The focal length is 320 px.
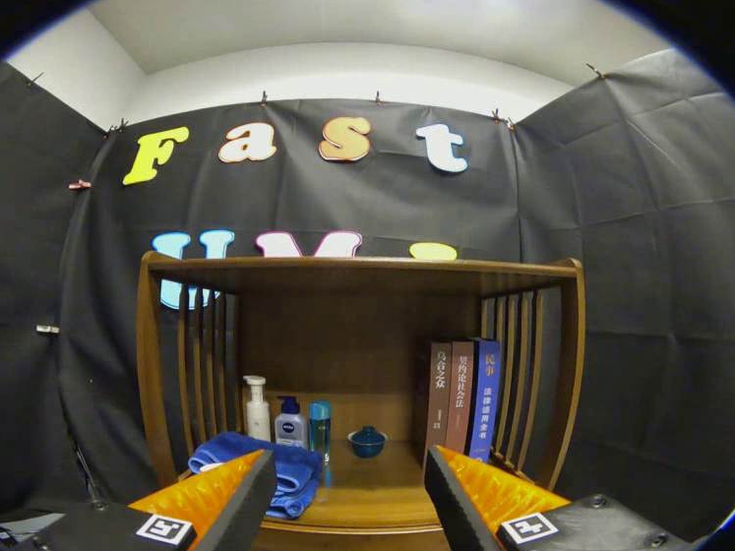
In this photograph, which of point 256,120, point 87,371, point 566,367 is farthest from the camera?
point 256,120

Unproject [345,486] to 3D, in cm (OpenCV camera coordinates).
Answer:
(-3.0, 37.2, 39.7)

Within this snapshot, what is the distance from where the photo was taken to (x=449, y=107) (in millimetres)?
1298

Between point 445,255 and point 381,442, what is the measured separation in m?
0.731

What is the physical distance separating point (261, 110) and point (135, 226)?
74.7 cm

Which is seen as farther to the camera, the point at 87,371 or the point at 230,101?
the point at 230,101

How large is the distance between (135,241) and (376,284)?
0.998 meters

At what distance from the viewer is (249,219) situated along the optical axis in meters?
1.027

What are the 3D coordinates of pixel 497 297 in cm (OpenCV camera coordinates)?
(25.5, 4.3, 59.8)

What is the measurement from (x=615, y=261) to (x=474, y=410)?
0.682m

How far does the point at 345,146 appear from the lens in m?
1.132

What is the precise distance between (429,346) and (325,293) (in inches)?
9.63

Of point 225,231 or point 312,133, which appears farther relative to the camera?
point 312,133

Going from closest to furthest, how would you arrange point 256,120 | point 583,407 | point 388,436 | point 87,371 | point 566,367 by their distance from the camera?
point 566,367 < point 388,436 < point 583,407 < point 87,371 < point 256,120

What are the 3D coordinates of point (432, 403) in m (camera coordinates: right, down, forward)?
(0.108, 0.235, 0.476)

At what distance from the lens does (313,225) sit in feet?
3.412

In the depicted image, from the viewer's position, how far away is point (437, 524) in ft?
0.923

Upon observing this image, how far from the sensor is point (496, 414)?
0.487 m

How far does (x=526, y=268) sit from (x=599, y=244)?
0.698 meters

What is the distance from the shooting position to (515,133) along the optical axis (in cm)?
124.9

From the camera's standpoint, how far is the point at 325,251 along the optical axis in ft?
3.353

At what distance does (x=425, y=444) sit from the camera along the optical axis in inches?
18.29

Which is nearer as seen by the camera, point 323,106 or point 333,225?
point 333,225
